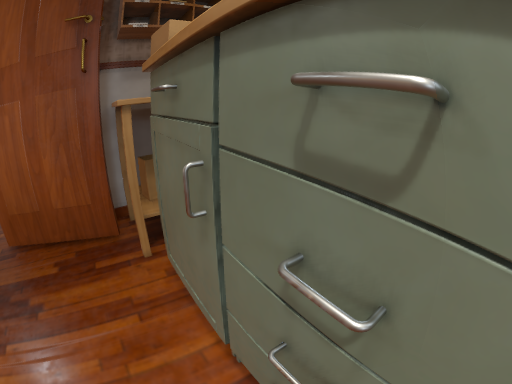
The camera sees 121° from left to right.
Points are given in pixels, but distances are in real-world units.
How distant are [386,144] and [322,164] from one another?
0.067 meters

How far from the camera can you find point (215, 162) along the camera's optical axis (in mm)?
398

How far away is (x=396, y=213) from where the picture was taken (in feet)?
0.549

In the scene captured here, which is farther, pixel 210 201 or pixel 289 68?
pixel 210 201

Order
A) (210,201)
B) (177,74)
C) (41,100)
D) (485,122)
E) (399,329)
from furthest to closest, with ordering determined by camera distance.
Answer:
(41,100)
(177,74)
(210,201)
(399,329)
(485,122)

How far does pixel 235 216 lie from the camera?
37.1 centimetres

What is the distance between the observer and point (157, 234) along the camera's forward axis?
1290 mm

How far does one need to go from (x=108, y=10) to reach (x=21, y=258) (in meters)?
1.541

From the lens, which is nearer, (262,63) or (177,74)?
(262,63)

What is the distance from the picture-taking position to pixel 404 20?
4.56 inches

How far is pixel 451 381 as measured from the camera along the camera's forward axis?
0.379ft

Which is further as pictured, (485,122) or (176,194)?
(176,194)

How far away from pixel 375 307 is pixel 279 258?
0.139 m

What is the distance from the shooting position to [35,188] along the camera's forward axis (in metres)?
0.934

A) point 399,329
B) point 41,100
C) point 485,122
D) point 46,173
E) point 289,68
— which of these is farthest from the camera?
point 46,173

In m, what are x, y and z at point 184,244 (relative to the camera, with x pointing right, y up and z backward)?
(-0.209, -0.153, -0.674)

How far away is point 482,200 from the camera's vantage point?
0.104m

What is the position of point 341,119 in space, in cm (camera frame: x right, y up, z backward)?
(7.1, 6.0, -18.5)

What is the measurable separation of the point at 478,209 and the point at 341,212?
118 millimetres

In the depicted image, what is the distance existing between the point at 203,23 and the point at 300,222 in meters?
0.309

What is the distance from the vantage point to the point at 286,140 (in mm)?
245

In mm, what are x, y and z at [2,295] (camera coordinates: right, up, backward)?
(-1216, -496, -614)

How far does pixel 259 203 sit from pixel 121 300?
85.1 centimetres
